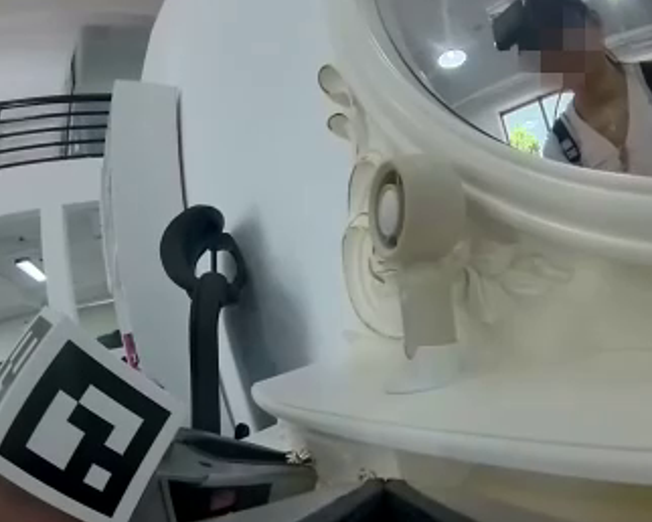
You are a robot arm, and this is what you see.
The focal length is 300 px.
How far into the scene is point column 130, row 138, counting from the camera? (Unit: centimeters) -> The camera is 108.4 cm from point column 130, row 138.
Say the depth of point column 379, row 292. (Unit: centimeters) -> Roughly 29.6 cm.
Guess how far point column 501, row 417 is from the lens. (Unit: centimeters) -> About 10.7 cm from the camera.
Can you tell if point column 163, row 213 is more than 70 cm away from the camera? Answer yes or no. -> Yes
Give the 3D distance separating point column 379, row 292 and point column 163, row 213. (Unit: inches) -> approx 40.4 in
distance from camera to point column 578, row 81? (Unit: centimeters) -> Point column 578, row 81 sits about 17.2 cm away.
